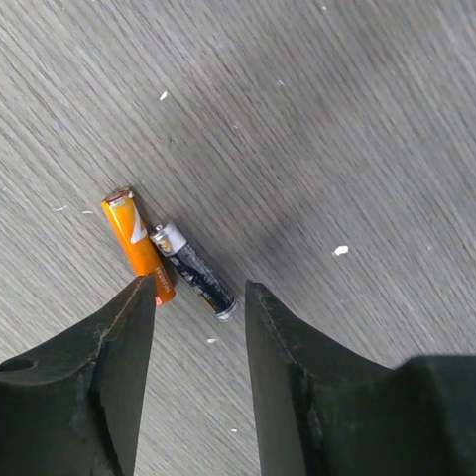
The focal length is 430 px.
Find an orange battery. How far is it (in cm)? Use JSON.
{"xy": [118, 203], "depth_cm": 14.3}
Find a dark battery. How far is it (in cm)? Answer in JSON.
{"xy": [196, 272], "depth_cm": 15.4}
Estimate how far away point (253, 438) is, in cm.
19.3
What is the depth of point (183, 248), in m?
0.15
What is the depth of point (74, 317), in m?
0.17
